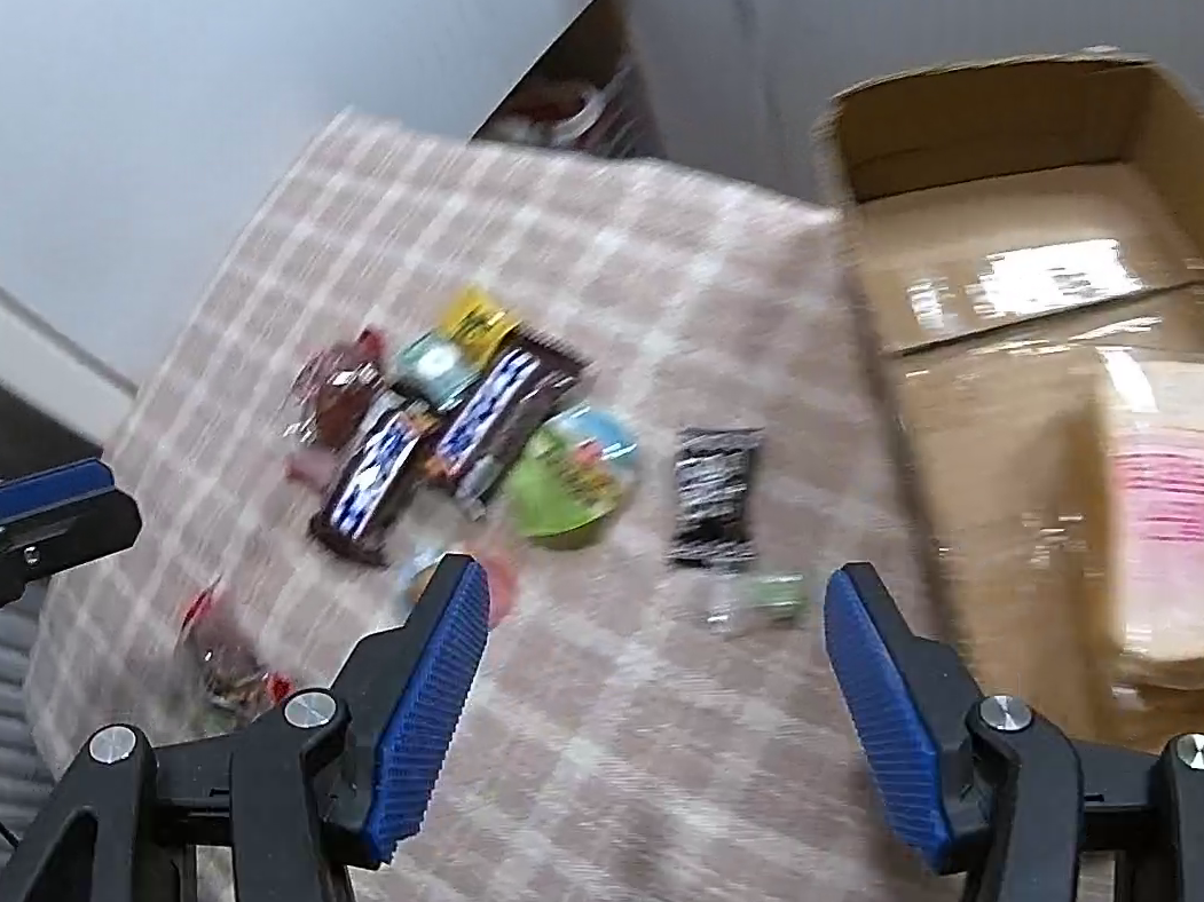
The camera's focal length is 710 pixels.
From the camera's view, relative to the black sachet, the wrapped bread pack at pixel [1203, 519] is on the right.
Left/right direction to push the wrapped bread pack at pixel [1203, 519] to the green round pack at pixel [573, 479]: left.
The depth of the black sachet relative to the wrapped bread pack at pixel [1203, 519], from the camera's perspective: farther.
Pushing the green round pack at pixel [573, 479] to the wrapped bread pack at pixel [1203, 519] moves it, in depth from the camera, closer
